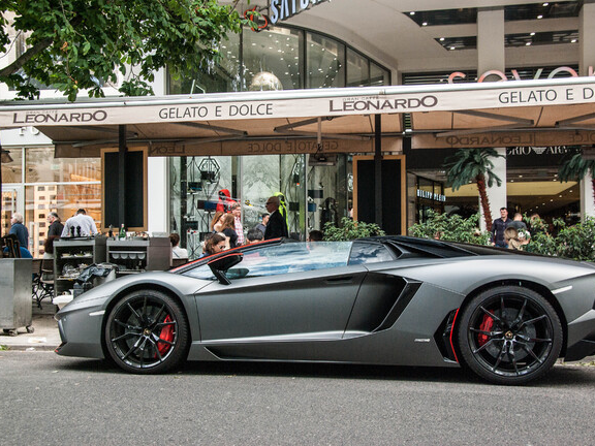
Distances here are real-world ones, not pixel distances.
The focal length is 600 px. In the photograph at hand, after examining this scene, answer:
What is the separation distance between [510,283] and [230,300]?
218 centimetres

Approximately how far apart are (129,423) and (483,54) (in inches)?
648

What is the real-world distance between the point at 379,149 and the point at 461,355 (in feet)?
15.4

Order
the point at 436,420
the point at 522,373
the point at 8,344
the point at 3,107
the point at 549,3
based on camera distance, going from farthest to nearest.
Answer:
the point at 549,3
the point at 3,107
the point at 8,344
the point at 522,373
the point at 436,420

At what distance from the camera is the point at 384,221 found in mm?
9483

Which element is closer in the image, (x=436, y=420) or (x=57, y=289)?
(x=436, y=420)

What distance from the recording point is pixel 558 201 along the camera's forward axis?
20677 millimetres

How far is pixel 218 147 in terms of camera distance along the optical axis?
11.1m

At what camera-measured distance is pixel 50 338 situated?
710 cm

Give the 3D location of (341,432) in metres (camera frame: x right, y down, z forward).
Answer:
(0.25, 1.20, 3.45)

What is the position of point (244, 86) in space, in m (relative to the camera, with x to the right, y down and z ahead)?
(-1.46, -3.75, 16.56)

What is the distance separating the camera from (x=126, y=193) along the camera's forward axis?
991 centimetres

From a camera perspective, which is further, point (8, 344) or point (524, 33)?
point (524, 33)

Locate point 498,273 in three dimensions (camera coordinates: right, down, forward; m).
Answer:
(1.52, 0.38, 4.52)

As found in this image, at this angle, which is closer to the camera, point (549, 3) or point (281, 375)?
point (281, 375)

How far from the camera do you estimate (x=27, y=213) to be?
17967mm

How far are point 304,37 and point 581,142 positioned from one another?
9.93 m

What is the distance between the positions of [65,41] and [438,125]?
18.5 feet

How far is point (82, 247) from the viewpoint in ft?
30.1

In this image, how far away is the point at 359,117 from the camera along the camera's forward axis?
9.16 m

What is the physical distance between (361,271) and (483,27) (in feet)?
49.1

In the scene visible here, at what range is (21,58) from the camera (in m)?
8.65

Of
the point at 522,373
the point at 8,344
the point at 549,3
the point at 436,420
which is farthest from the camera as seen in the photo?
the point at 549,3
